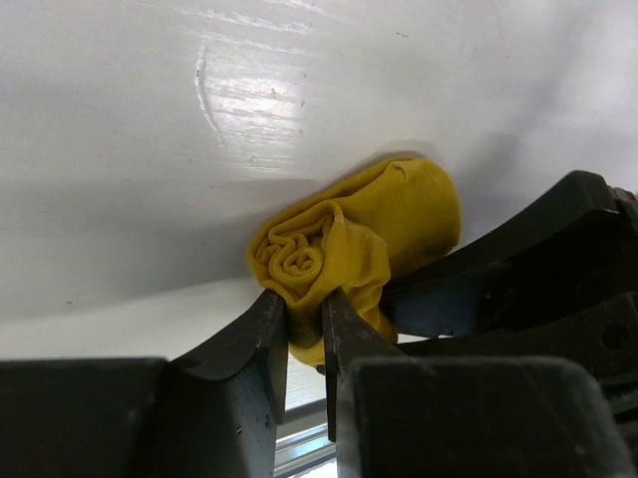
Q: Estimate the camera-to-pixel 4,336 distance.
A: Roughly 11.7 centimetres from the viewpoint.
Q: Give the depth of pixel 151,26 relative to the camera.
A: Estimated at 8.7 centimetres.
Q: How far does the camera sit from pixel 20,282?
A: Its depth is about 10.9 centimetres.
